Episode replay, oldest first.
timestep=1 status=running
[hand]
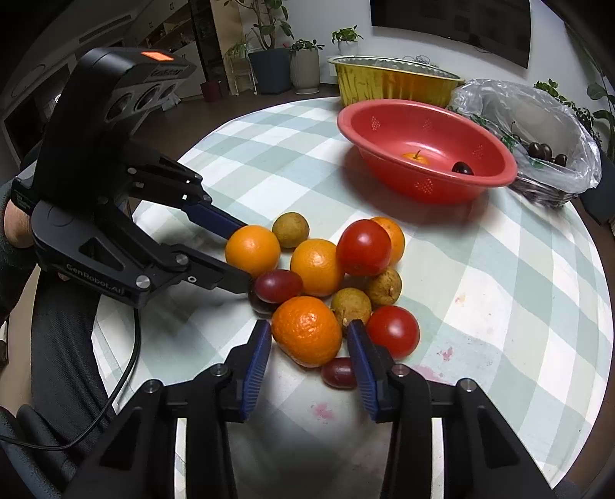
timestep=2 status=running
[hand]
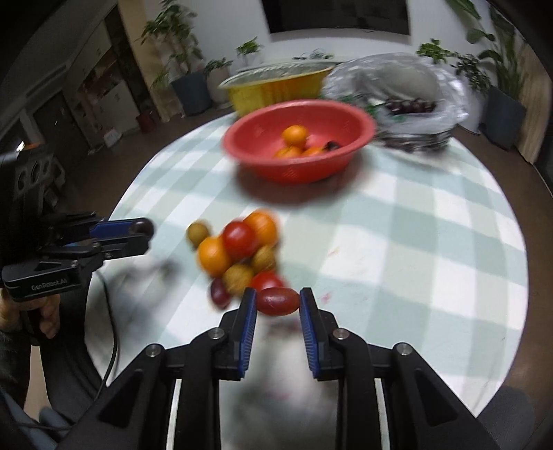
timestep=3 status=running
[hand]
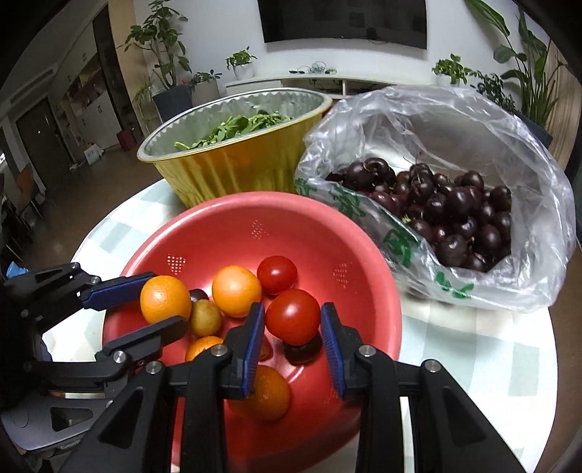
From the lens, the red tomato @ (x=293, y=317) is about 4.5 inches away.
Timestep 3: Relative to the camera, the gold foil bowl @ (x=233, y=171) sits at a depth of 7.5 inches.
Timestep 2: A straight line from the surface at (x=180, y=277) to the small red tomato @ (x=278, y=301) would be 5.1 inches long.
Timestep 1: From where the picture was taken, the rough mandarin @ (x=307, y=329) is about 4.5 inches away.
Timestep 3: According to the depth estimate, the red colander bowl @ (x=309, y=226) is 6.5 inches from the camera.
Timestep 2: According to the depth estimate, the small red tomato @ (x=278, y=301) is 4.7 inches from the camera.
